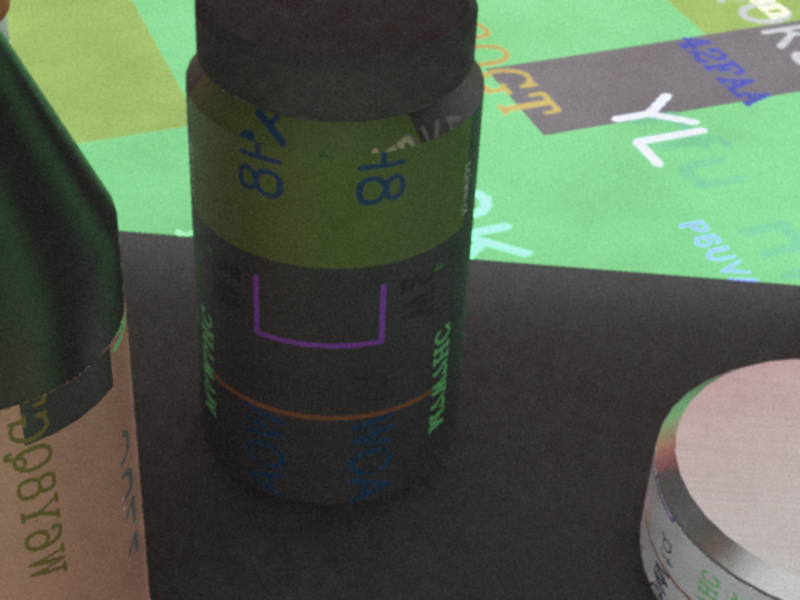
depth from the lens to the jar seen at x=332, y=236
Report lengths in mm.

The depth is 329 mm.

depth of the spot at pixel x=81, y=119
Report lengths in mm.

The depth is 559 mm.

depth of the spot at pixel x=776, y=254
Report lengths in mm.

The depth is 509 mm.

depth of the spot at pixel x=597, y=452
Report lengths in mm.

The depth is 403 mm.

